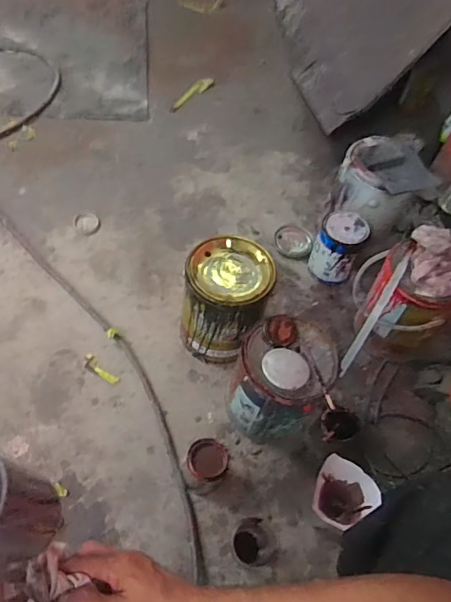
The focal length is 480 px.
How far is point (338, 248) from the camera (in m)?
1.009
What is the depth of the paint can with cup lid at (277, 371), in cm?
85.4
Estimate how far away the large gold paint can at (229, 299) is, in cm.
92.9
